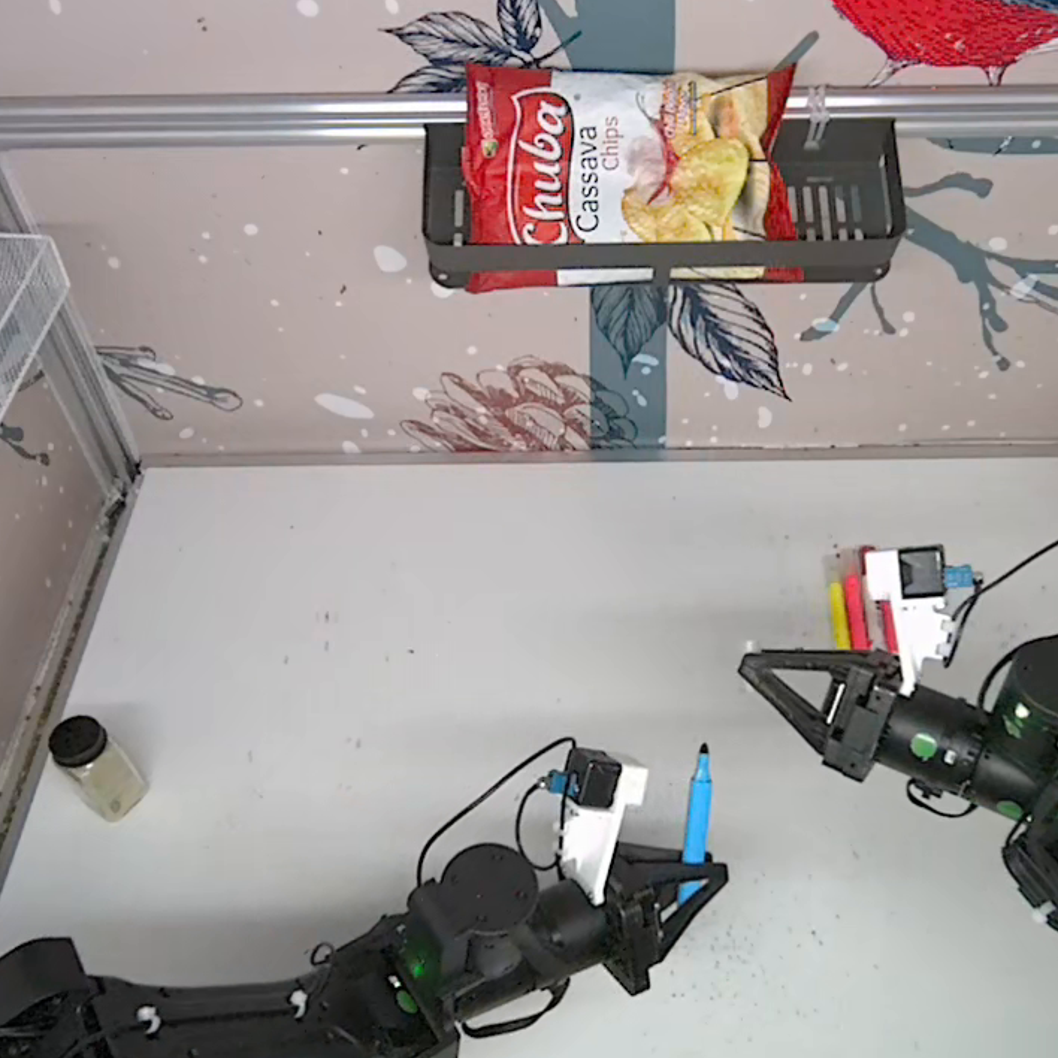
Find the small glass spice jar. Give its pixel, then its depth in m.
(87, 753), 0.881 m
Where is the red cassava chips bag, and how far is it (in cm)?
(571, 177), 89.9 cm
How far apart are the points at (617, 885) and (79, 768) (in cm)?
48.3
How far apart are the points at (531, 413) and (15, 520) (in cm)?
54.5
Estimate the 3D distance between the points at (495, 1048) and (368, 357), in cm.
70.8
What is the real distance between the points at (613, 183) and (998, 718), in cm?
53.1
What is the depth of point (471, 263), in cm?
93.1
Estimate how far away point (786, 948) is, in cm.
88.2
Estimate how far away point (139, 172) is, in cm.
100.9
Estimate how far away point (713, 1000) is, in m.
0.851
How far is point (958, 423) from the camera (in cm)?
125.8
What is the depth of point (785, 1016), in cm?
84.7
